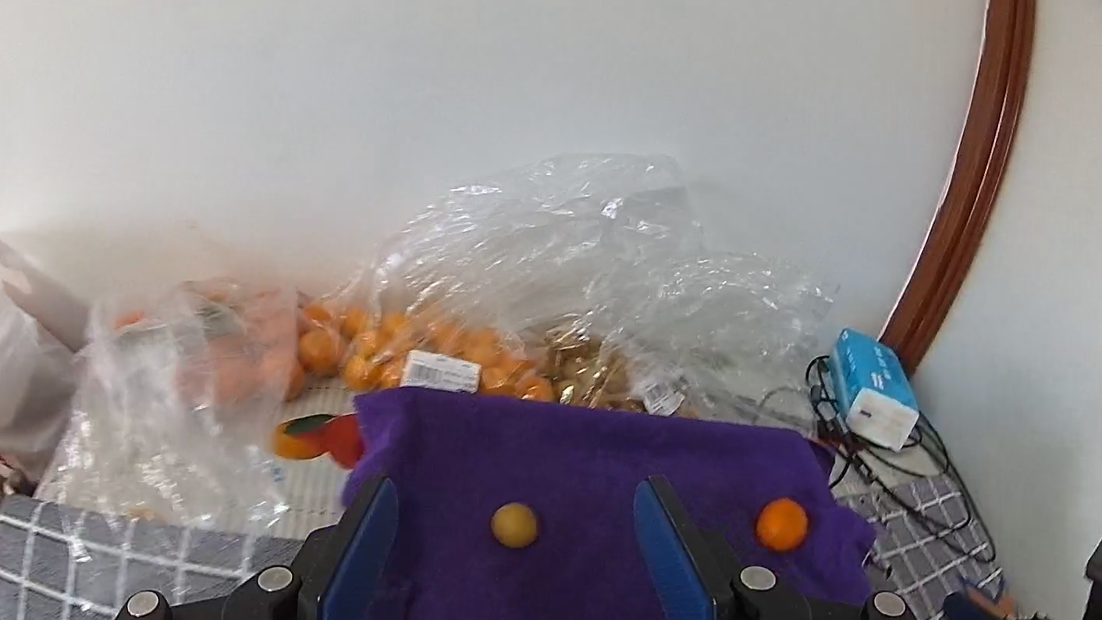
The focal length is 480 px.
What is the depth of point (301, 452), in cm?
30.9
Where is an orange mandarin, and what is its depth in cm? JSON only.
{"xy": [781, 524], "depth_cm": 28.7}
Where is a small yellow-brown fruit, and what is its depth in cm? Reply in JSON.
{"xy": [513, 524], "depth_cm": 26.9}
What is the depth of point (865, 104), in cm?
35.4
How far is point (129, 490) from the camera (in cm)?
22.3
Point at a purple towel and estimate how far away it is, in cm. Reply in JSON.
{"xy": [602, 568], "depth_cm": 27.4}
